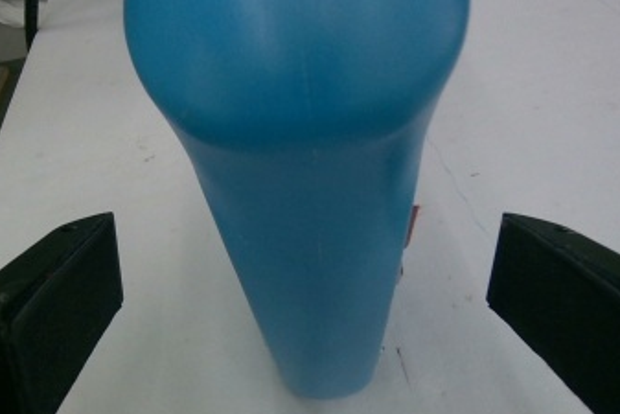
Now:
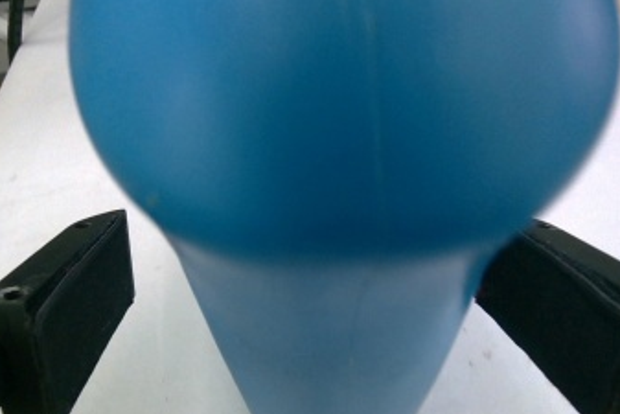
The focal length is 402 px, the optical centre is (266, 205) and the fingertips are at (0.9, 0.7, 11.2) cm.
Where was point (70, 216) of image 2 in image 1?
[95, 187]
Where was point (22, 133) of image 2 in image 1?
[45, 114]
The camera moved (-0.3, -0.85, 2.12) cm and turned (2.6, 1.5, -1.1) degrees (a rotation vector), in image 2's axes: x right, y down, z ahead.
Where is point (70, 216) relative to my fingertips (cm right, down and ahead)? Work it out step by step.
Match in image 1: (95, 187)
Lens distortion: small
Without the rotation = (95, 187) rotated by (-2.6, -1.5, 1.1) degrees = (83, 202)
Shift in y = 202 − 216 = -14 px
Pixels from centre = 202 − 205 = -3 px
Depth = (focal length × move down − pixels from centre × move ahead) ÷ shift = (402 × (-0.85) − (-3) × 2.12) ÷ (-14) = (-341.7 − (-6.36)) ÷ (-14) = -335.34 ÷ (-14) = 24.0 cm
Right of the camera = (x − centre x) × depth ÷ focal length = (70 − 266) × 24.0 ÷ 402 = -11.7 cm
Down from the camera = (y − centre y) × depth ÷ focal length = (216 − 205) × 24.0 ÷ 402 = 0.7 cm
Offset = (right, down, depth) − fingertips = (-11.7, 0.7, 24.0) − (0.9, 0.7, 11.2) = (-12.6, 0.0, 12.8) cm
Between the fingers? no
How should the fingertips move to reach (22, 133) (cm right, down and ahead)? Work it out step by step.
Match in image 1: (45, 114)
Lens distortion: small
Without the rotation = (45, 114) rotated by (-2.6, -1.5, 1.1) degrees = (35, 127)
Shift in x = 35 − 22 = 13 px
Pixels from centre = 35 − 266 = -231 px
Depth = (focal length × move right − pixels from centre × move ahead) ÷ shift = (402 × (-0.3) − (-231) × 2.12) ÷ 13 = (-120.6 − (-489.72)) ÷ 13 = 369.12 ÷ 13 = 28.4 cm
Right of the camera ≈ -17.4 cm
Down from the camera ≈ -5.2 cm
Offset = (right, down, depth) − fingertips = (-17.4, -5.2, 28.4) − (0.9, 0.7, 11.2) = (-18.3, -5.9, 17.2) cm
Between the fingers? no
